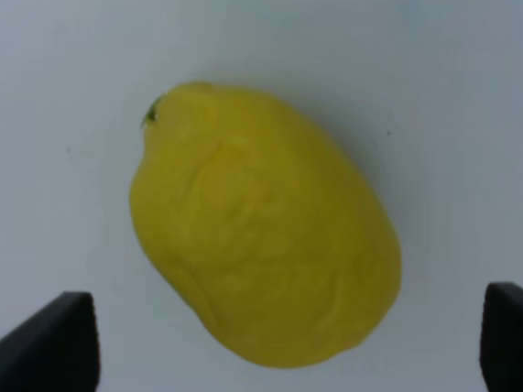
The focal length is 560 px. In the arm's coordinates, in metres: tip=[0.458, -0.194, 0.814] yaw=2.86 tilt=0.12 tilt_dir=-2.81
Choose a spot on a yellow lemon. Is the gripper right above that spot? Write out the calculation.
Yellow lemon: pixel (262, 229)
Going straight down, the gripper lands at: (269, 258)
Offset right in the picture ≈ -0.001 m
Offset up in the picture ≈ 0.008 m
Picture right, in the arm's axes = (cos(yaw), sin(yaw)) = (cos(2.86), sin(2.86)) = (-0.961, 0.278)
Picture up, in the arm's axes = (-sin(yaw), cos(yaw)) = (-0.278, -0.961)
Move = offset right × picture right + offset up × picture up = -0.001 × (-0.961, 0.278) + 0.008 × (-0.278, -0.961) = (-0.001, -0.008) m
Goal = tip + move = (0.458, -0.194) + (-0.001, -0.008) = (0.457, -0.202) m
Distance to move = √((-0.001)² + (-0.008)²) = 0.008 m
Lined up (within 0.02 m)? 0.008 < 0.02, so yes
